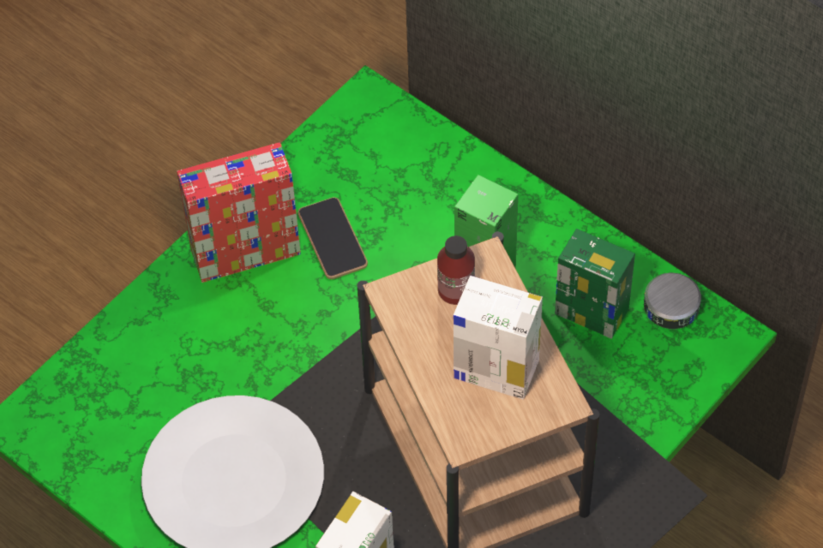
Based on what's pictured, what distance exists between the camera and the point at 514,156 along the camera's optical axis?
12.522 ft

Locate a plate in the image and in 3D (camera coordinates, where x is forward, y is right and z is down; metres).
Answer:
[232,474], at (3.272, -0.261, 0.293)

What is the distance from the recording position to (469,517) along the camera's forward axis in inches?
126.57

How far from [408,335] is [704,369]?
21.09 inches

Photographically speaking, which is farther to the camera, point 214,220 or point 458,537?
point 214,220

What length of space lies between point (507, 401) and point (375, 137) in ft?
2.447

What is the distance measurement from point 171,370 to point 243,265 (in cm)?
20.7

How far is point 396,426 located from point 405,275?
287 mm

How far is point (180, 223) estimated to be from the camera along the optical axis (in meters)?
4.299

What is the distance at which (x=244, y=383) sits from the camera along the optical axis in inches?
132.44

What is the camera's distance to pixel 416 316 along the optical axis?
3083 millimetres

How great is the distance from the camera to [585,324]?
3.399 m

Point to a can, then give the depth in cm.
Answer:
(672, 300), 338.8 cm

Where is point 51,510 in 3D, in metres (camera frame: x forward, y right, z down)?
(3.962, -0.637, 0.419)

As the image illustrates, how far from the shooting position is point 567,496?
323.1 cm

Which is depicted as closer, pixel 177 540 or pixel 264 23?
pixel 177 540

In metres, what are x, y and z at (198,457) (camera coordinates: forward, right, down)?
(3.288, -0.313, 0.270)

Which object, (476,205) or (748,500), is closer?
(476,205)

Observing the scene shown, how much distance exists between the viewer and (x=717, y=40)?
320.0cm
